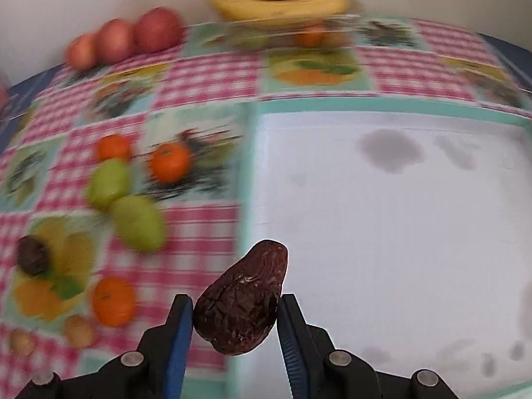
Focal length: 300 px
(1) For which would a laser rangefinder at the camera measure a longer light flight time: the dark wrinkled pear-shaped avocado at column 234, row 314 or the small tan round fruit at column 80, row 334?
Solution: the small tan round fruit
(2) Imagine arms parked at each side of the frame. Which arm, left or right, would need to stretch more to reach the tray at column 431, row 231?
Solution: left
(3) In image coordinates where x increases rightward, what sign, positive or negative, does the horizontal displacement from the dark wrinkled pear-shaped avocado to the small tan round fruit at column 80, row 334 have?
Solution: negative
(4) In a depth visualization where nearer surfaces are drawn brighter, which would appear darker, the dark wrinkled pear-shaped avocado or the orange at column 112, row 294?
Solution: the orange
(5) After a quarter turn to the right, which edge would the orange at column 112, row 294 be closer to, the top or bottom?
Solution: top
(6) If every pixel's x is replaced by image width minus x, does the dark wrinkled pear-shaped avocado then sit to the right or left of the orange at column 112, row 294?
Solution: left
